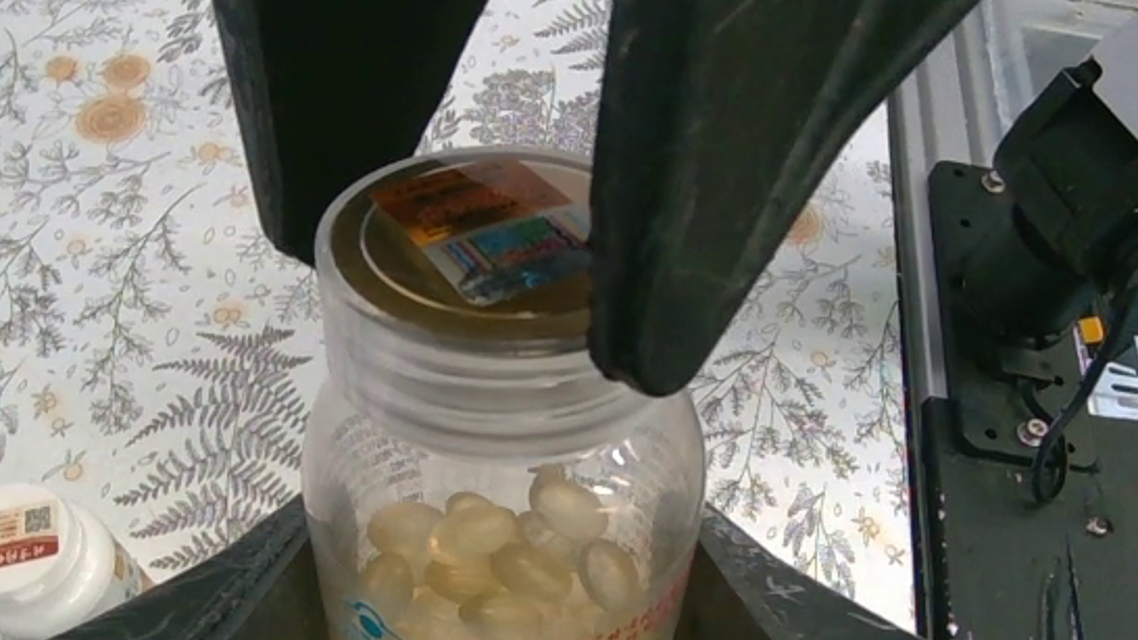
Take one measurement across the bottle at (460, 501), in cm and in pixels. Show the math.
Physical size ≈ 4.7 cm
Edges: (305, 501), (701, 501)
Apparent size = 701 - 305 = 396 px
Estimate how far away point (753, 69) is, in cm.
6.3
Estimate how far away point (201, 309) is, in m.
0.467
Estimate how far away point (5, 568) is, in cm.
28.9
